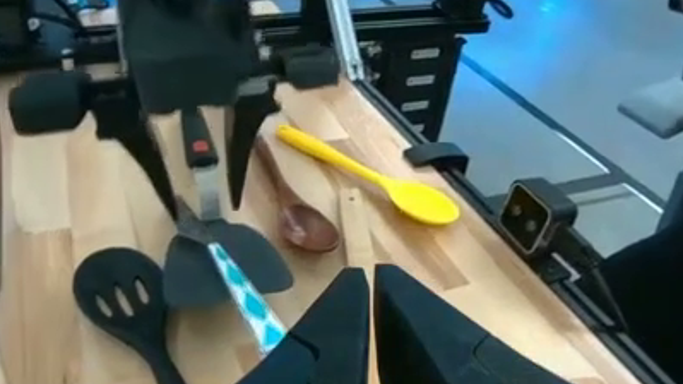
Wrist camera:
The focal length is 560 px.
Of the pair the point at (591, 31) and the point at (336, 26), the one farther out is the point at (591, 31).
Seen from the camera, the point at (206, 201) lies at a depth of 44.4 cm.
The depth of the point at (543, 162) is 216.3 cm.
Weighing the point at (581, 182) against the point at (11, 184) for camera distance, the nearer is the point at (11, 184).
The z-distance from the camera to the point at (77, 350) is 32.7 cm.
